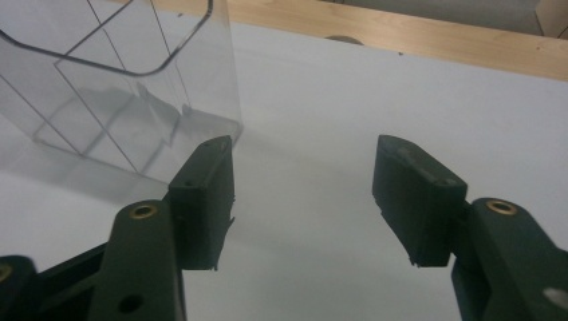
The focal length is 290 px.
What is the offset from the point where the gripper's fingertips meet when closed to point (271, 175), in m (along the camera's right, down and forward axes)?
(-0.016, 0.003, 0.063)

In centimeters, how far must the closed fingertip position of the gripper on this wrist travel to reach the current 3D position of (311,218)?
5.5

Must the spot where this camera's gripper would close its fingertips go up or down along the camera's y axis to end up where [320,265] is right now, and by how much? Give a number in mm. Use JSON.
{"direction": "down", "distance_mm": 46}

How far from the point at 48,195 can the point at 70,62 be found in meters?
0.097

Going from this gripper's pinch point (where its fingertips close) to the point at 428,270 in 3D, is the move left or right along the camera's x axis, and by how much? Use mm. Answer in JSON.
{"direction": "right", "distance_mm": 64}

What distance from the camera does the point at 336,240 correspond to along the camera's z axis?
15.4 centimetres

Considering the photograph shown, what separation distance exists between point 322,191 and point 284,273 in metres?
0.051

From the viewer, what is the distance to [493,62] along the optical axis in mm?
271

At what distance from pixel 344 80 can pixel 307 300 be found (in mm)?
158

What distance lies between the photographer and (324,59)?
238mm

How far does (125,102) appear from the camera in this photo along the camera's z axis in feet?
0.381

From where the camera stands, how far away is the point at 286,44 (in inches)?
9.74

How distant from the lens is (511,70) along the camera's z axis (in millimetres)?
264

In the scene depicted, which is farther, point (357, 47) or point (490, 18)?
point (490, 18)

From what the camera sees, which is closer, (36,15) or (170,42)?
(36,15)

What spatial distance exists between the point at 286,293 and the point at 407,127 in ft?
0.441

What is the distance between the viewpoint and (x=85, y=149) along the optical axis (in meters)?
0.171

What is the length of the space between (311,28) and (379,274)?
246 mm

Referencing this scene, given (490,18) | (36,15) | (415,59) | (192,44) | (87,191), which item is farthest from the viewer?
(490,18)

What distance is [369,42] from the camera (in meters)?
0.285

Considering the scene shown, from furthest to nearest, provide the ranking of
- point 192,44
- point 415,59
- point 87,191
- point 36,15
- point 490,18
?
point 490,18 > point 415,59 > point 36,15 > point 87,191 > point 192,44

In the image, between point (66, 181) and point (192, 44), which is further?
point (66, 181)

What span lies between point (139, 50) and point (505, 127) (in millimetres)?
264

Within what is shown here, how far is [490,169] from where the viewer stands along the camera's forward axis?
181 millimetres

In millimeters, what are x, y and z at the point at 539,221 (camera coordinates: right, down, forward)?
(143, 34, 162)

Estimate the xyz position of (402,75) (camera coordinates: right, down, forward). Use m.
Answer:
(0.094, -0.067, 0.228)

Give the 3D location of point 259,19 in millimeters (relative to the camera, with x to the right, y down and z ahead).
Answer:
(-26, -148, 305)
